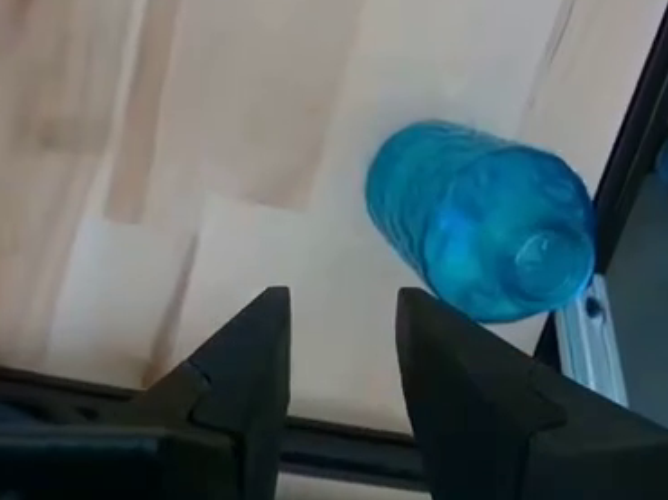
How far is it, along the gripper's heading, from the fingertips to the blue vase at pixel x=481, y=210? 8.5 centimetres.
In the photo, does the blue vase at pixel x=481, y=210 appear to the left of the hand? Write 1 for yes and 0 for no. 0
